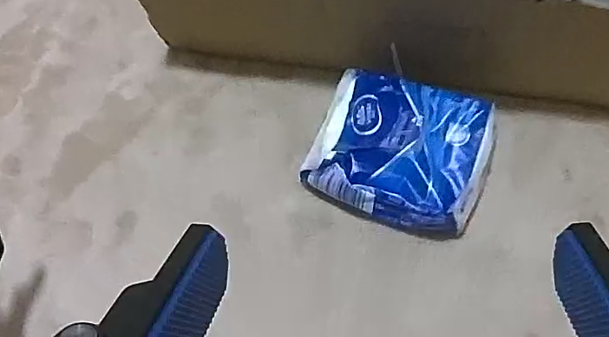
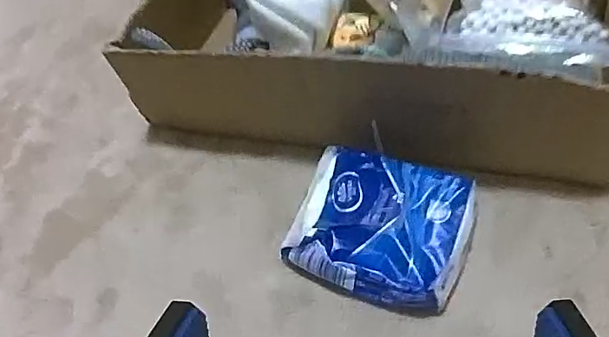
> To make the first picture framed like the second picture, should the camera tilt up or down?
Up.
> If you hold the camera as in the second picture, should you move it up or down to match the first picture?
Down.
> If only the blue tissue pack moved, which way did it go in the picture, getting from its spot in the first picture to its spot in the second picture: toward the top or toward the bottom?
Toward the bottom.
